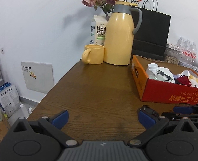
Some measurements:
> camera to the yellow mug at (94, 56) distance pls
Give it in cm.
The yellow mug at (94, 56) lies at roughly 48.5 cm from the camera.
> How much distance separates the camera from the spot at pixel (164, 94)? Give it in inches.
In this image, the depth of the spot at pixel (164, 94) is roughly 10.2 in.
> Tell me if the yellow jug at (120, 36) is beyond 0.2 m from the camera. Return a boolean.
True
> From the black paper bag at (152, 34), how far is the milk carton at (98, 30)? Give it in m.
The segment joining the black paper bag at (152, 34) and the milk carton at (98, 30) has a length of 0.314 m.
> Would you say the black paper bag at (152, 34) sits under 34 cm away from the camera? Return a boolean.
False
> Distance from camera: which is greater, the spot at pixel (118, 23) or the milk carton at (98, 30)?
Of the spot at pixel (118, 23) and the milk carton at (98, 30), the one farther from the camera is the milk carton at (98, 30).
